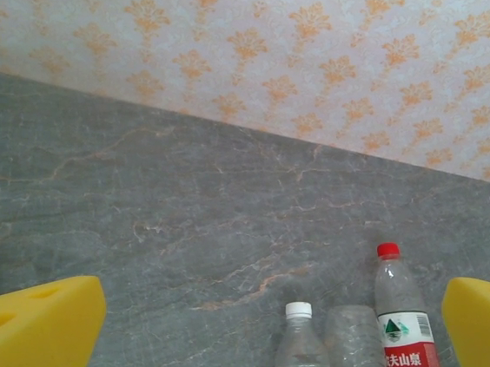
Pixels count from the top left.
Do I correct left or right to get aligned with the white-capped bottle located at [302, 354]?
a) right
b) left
a

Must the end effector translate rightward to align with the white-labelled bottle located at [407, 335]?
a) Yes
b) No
a

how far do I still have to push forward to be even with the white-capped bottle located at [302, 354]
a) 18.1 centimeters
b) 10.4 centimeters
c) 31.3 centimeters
a

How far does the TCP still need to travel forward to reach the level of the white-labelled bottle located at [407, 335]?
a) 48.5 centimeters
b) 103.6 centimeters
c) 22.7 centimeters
c

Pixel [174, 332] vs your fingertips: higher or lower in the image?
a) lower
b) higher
a

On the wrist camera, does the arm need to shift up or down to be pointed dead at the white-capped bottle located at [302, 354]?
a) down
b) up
a

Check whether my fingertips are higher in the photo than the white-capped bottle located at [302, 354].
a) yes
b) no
a

